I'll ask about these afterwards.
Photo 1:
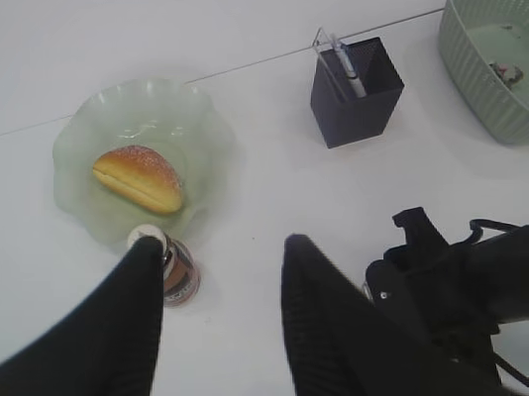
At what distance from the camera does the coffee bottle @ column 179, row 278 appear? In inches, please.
18.2 inches.
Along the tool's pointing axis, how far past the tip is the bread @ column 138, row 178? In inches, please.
15.6 inches.
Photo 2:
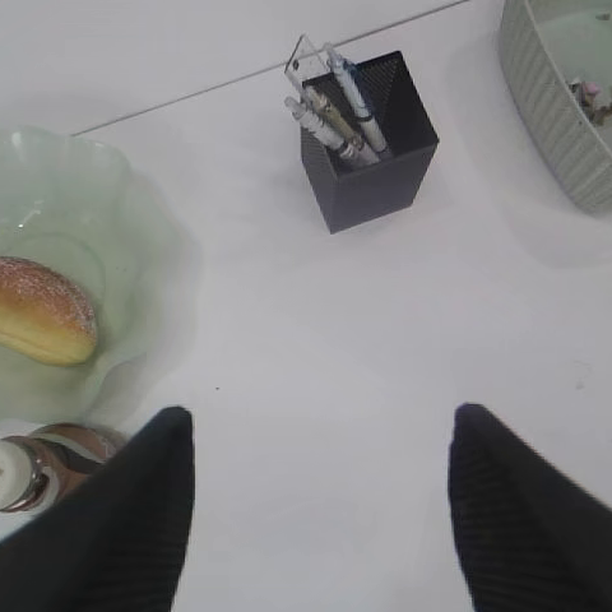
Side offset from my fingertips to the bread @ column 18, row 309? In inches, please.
7.8 inches left.
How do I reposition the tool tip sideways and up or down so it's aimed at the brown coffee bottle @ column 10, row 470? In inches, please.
5.6 inches left, 4.5 inches down.
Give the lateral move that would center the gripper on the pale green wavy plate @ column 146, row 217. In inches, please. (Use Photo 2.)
4.9 inches left.
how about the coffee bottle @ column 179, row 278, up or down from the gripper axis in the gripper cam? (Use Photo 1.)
Down.
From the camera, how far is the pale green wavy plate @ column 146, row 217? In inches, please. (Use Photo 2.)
18.2 inches.
